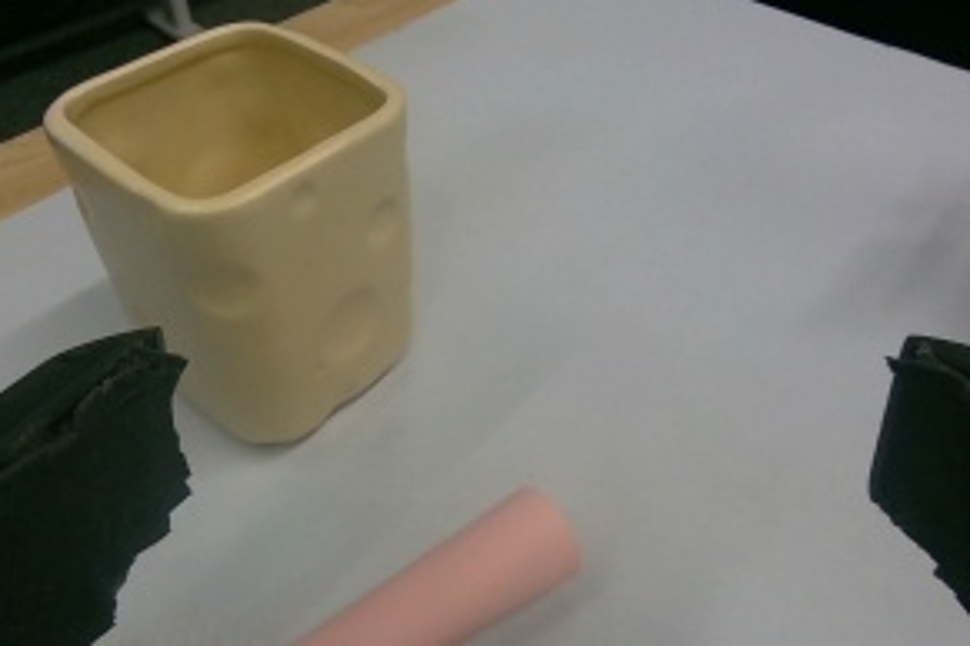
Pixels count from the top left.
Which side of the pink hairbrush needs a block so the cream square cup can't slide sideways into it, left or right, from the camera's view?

Left.

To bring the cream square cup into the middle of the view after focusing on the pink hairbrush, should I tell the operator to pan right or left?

Left.

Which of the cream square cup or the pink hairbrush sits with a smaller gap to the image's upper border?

The cream square cup.

